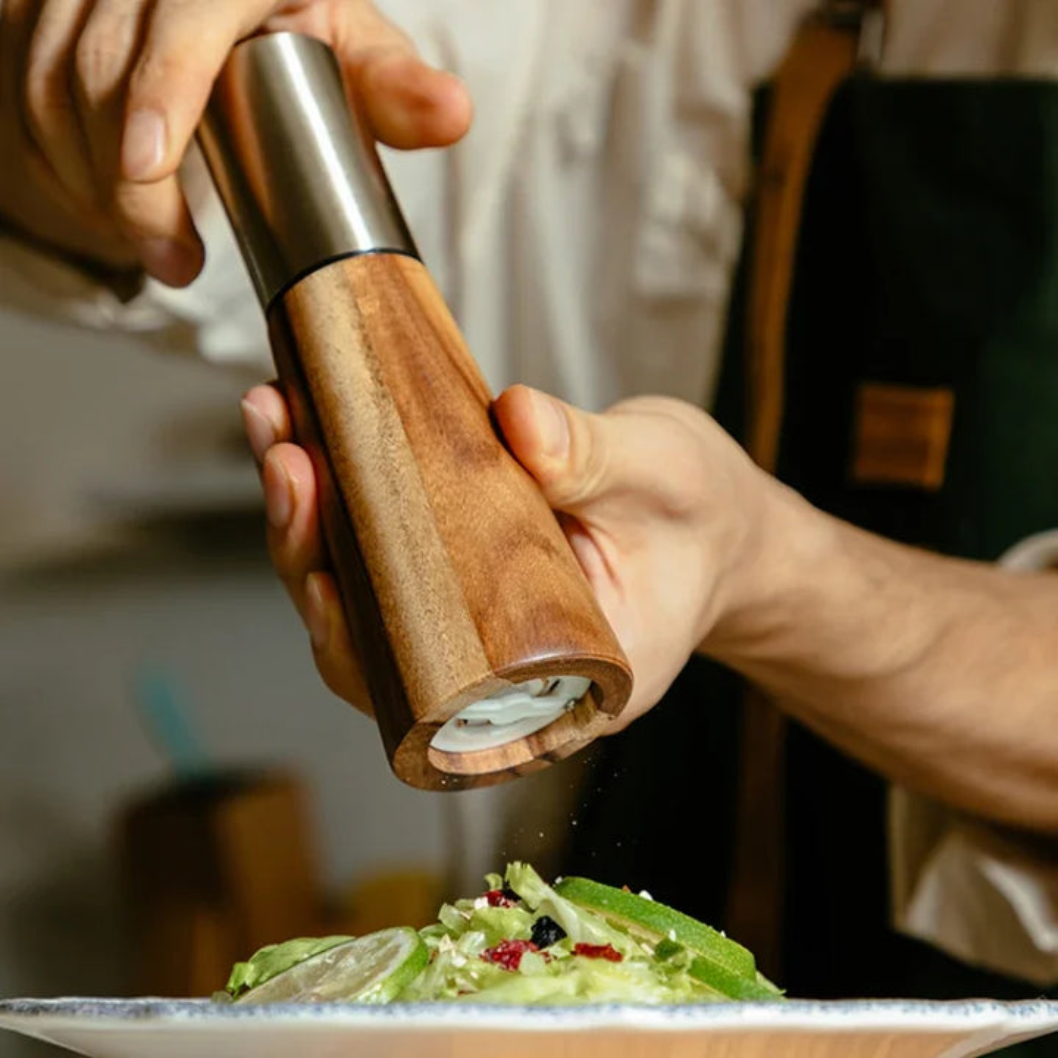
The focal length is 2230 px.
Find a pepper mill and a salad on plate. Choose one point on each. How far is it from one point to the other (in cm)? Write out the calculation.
Pepper mill: at (404, 445), depth ≈ 54.2 cm
Salad on plate: at (515, 955), depth ≈ 52.0 cm
Gap across the image ≈ 12.3 cm
Depth gap = 54.2 - 52.0 = 2.2 cm
Distance = √(gap across the image² + depth gap²) = √(12.3² + 2.2²) = 12.5 cm
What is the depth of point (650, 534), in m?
0.664
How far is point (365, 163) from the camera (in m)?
0.598
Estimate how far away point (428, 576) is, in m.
0.521
